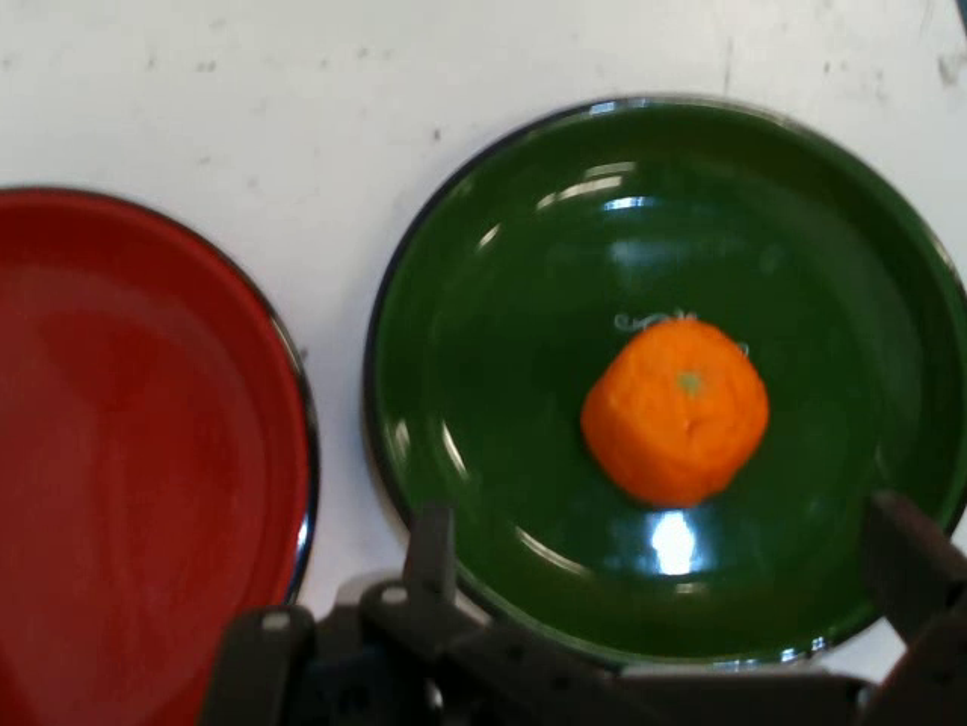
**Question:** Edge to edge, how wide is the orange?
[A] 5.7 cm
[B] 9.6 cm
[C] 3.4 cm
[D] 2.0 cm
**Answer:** [A] 5.7 cm

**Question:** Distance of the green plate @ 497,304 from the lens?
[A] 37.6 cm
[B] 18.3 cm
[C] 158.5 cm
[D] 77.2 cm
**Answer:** [A] 37.6 cm

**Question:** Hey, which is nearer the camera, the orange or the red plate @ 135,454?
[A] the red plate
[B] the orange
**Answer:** [B] the orange

